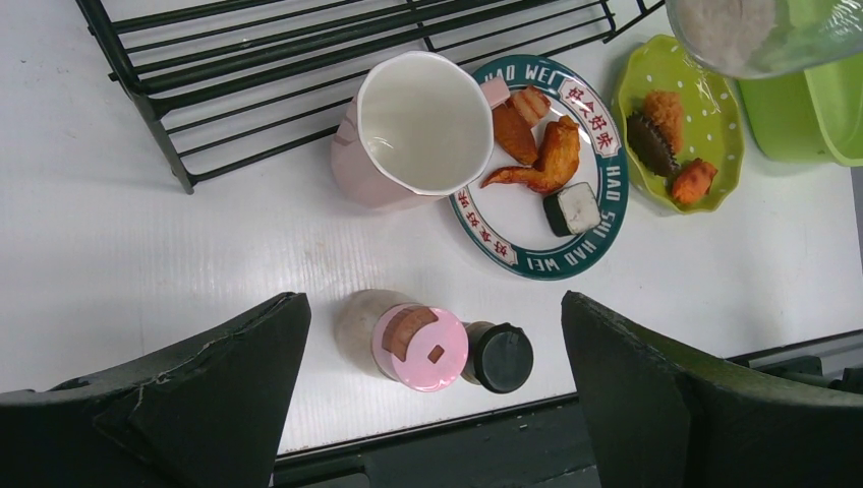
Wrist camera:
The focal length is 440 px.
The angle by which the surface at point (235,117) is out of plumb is 88°.
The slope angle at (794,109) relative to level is 72°.
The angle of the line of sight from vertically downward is 24°.
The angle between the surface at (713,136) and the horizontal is 6°.
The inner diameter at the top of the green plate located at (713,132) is 184 millimeters.
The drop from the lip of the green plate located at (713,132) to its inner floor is 16 millimeters.
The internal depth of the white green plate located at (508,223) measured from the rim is 17 millimeters.
